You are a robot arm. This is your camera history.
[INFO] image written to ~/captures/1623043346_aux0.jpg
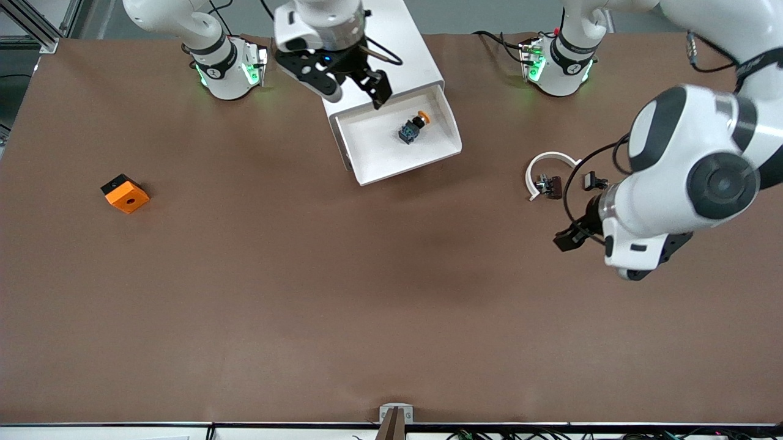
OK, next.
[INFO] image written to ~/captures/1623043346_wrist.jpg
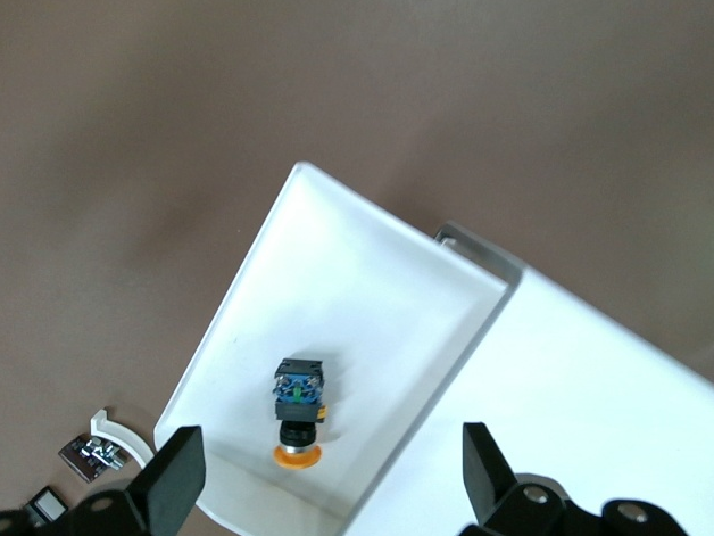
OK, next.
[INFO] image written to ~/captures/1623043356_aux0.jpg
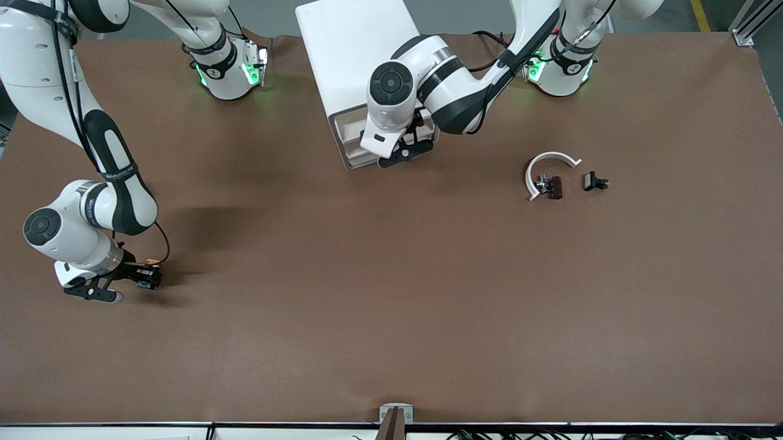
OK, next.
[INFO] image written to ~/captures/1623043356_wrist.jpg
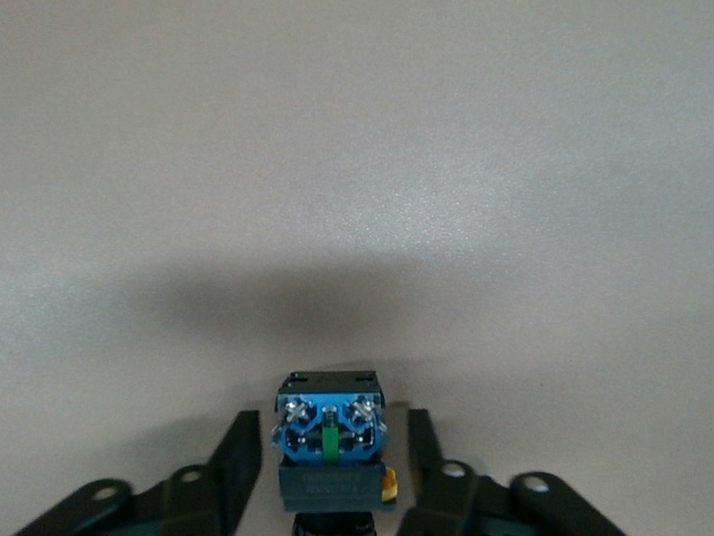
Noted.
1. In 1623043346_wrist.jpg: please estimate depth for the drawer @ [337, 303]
approximately 34.6 centimetres
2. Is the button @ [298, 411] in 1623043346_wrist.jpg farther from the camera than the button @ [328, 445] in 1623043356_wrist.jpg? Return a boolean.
true
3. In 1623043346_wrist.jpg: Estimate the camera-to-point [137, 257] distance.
approximately 56.0 centimetres
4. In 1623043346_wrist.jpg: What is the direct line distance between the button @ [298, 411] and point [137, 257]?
approximately 34.8 centimetres
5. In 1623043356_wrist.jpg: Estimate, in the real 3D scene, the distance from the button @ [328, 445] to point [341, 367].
approximately 3.4 centimetres
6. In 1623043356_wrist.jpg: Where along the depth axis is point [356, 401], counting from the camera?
approximately 13.3 centimetres
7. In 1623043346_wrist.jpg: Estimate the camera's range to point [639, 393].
approximately 31.8 centimetres
